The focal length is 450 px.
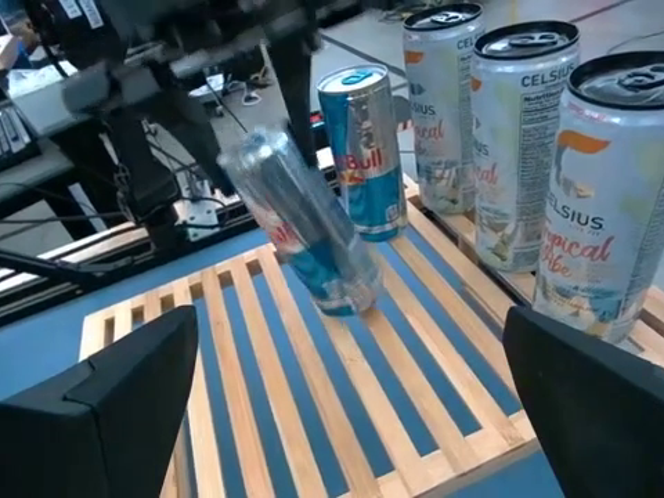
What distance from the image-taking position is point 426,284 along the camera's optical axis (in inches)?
13.30

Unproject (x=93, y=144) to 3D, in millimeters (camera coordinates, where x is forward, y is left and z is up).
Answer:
(999, 548, 240)

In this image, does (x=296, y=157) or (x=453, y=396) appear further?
(x=453, y=396)

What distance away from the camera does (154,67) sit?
0.840ft

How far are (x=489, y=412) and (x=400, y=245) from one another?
0.159m

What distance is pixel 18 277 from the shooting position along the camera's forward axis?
2.461ft

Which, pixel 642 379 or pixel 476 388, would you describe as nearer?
pixel 642 379

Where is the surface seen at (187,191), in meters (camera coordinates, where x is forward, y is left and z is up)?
(0.827, 0.271, 0.108)

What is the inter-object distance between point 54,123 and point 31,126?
122 mm

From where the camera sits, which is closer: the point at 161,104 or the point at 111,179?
the point at 161,104

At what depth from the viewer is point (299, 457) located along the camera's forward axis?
255 mm

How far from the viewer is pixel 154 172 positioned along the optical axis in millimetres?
627

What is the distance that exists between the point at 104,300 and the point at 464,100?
589mm

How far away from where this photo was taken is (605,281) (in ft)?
0.760

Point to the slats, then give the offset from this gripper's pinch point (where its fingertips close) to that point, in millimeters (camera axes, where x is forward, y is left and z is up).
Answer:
(339,361), offset (202, 1, -60)

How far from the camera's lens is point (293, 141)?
0.256 m

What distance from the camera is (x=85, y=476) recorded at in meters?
0.060

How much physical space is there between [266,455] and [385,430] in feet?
0.243
